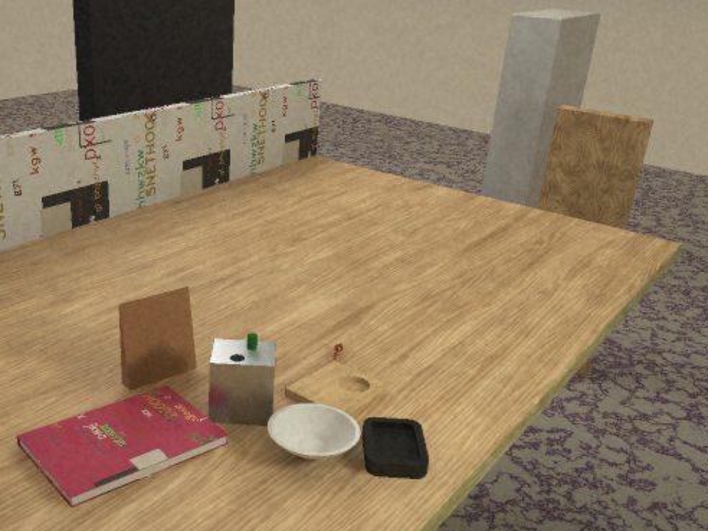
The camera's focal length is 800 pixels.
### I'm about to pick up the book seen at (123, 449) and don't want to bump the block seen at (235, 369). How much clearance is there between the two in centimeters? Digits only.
0.6

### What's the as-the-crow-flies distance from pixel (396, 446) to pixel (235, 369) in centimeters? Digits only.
18.6

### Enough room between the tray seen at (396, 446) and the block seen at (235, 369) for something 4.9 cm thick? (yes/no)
yes

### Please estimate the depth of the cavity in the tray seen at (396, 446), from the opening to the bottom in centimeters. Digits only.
0.8

